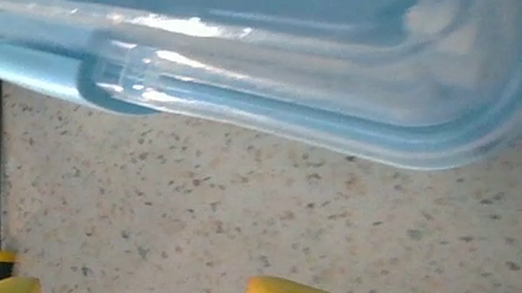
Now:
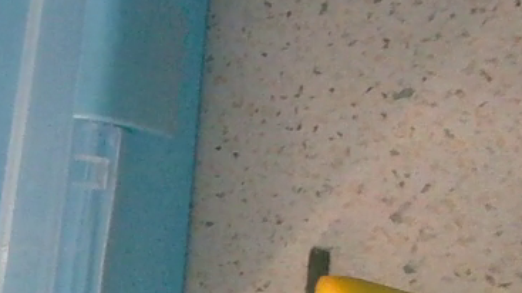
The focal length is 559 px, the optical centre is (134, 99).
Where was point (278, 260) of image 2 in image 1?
[519, 169]
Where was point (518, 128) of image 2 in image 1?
out of view
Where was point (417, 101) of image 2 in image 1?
out of view
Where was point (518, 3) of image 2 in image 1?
out of view
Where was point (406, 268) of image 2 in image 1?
out of view
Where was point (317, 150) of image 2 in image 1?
out of view
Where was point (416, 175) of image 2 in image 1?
out of view
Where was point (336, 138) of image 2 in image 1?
out of view
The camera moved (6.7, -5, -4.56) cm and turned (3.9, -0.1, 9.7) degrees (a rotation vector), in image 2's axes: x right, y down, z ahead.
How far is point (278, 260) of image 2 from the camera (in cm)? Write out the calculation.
In image 1: (519, 169)
Lens distortion: too large to triangulate
Depth by eye ≈ 21.5 cm
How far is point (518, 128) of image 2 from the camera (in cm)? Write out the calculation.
In image 1: out of view, so can't triangulate
Depth by eye ≈ 17.8 cm
